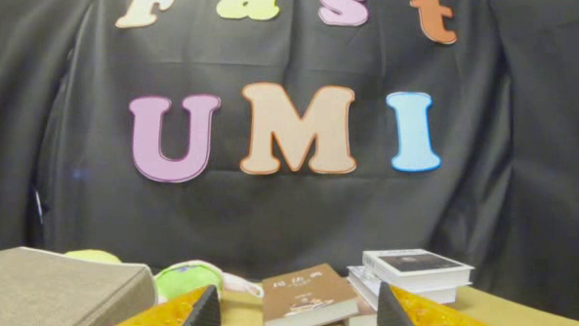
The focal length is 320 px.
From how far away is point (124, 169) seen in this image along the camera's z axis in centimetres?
94.7

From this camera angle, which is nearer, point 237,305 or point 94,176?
point 237,305

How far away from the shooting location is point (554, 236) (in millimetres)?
779

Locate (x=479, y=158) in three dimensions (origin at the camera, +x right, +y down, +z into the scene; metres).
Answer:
(0.710, -0.021, 1.047)

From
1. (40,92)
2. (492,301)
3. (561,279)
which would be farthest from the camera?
(40,92)

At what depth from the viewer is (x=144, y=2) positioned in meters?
1.01

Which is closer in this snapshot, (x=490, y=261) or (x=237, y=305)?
(x=237, y=305)

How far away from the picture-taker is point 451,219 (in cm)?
101.3

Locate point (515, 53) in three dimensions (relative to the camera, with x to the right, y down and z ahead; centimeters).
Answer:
(92.2, -52.8, 100.4)

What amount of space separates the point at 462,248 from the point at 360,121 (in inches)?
25.01

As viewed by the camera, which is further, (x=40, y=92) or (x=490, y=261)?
(x=490, y=261)

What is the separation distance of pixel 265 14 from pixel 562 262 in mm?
1446

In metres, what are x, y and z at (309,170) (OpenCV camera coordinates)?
(0.062, 0.027, 1.013)

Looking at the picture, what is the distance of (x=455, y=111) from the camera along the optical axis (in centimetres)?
105.7

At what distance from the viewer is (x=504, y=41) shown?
1.05 meters

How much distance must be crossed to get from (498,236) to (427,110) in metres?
0.62

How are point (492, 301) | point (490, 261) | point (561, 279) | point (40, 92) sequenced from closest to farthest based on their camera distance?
1. point (492, 301)
2. point (561, 279)
3. point (40, 92)
4. point (490, 261)

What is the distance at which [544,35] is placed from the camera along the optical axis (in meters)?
0.83

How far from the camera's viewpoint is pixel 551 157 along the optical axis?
2.791 ft

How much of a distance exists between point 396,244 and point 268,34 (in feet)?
3.06

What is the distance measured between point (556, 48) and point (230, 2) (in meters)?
1.24

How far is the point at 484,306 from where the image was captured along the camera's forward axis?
52.0 cm

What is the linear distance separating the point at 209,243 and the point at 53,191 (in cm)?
59.8
